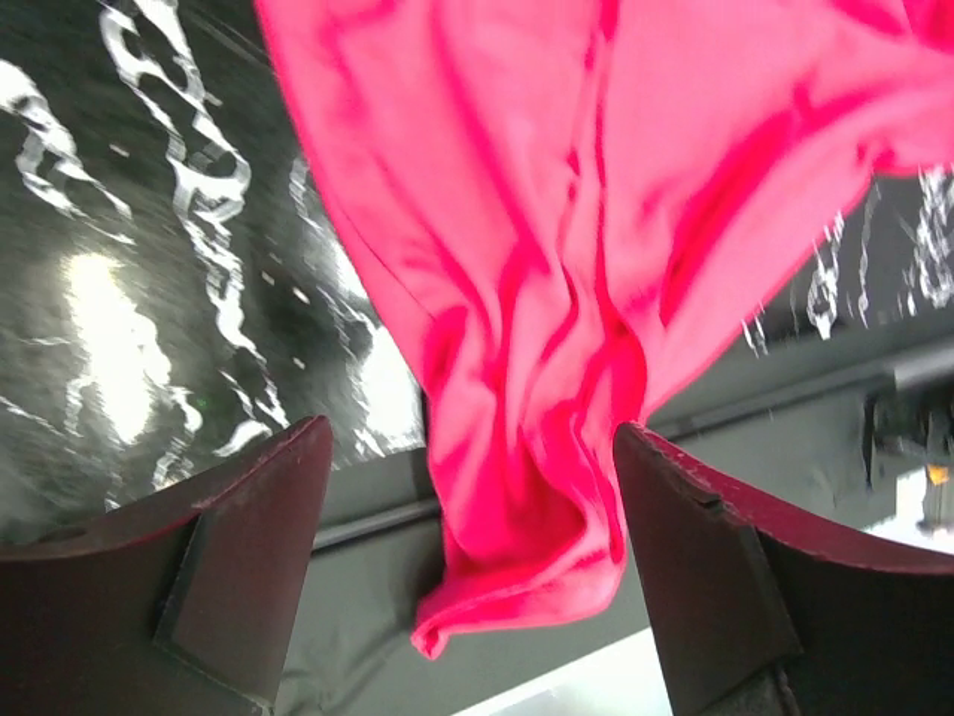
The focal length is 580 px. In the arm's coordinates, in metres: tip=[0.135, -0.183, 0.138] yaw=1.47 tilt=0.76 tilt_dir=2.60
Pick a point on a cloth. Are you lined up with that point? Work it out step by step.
Cloth: pixel (571, 187)
Spot straight below the gripper: (367, 354)
Error right in the image ≈ 0.101 m
Error up in the image ≈ 0.079 m
Image right, in the arm's axes = (cos(yaw), sin(yaw)) = (cos(1.47), sin(1.47)) = (0.101, 0.995)
Image up, in the arm's axes = (-sin(yaw), cos(yaw)) = (-0.995, 0.101)
Move = error right × image right + error up × image up = 0.101 × (0.101, 0.995) + 0.079 × (-0.995, 0.101) = (-0.068, 0.108) m
New position = tip + move = (0.135, -0.183) + (-0.068, 0.108) = (0.067, -0.075) m
Length of the move = √((-0.068)² + 0.108²) = 0.128 m
Lined up (within 0.02 m)? 0.128 ≥ 0.02, so no
